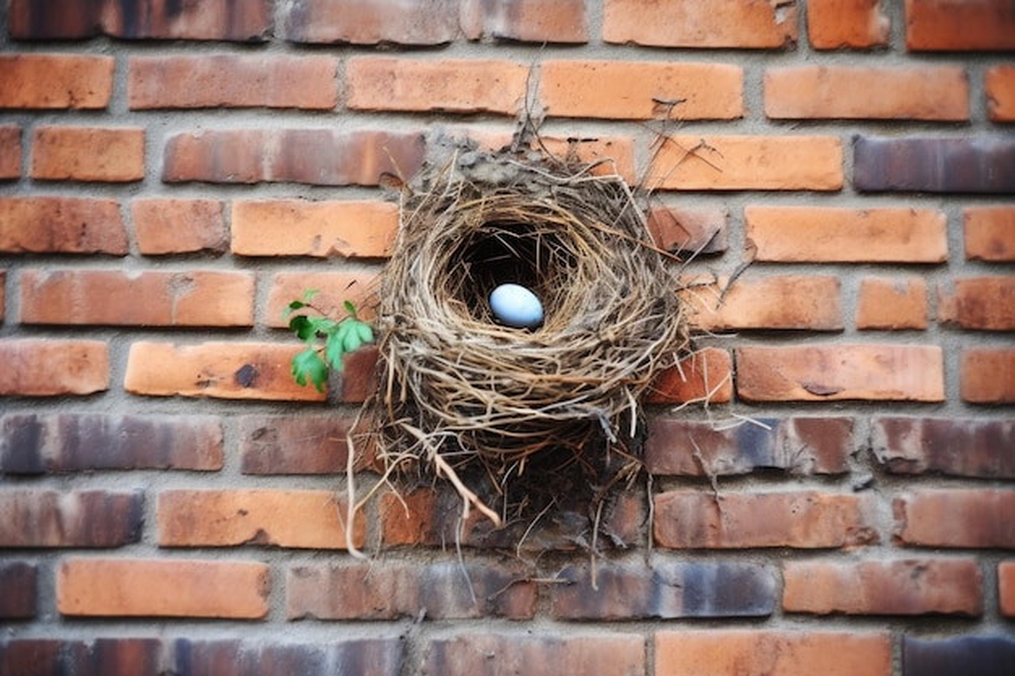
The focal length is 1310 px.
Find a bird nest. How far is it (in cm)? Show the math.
Location: (514, 375)
Edges: (498, 527), (543, 154)
Span in pixels = √((543 - 498)² + (527 - 154)²) = 376 px
Physical span ≈ 31.4 cm
Depth = focal length × physical span / span in pixels = 1310 × 31.4 / 376 = 109.4 cm
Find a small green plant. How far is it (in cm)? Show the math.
Location: (323, 339)
Edges: (302, 385), (347, 300)
Span in pixels = √((347 - 302)² + (385 - 300)²) = 96 px
Physical span ≈ 7.8 cm
Depth = focal length × physical span / span in pixels = 1310 × 7.8 / 96 = 106.4 cm
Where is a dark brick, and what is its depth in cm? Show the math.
Location: (289, 156)
Edges: (166, 159), (422, 153)
Span in pixels = √((422 - 166)² + (159 - 153)²) = 256 px
Physical span ≈ 22.2 cm
Depth = focal length × physical span / span in pixels = 1310 × 22.2 / 256 = 113.6 cm
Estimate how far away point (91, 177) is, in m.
1.132
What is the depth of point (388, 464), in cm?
109.4
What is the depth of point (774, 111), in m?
1.139
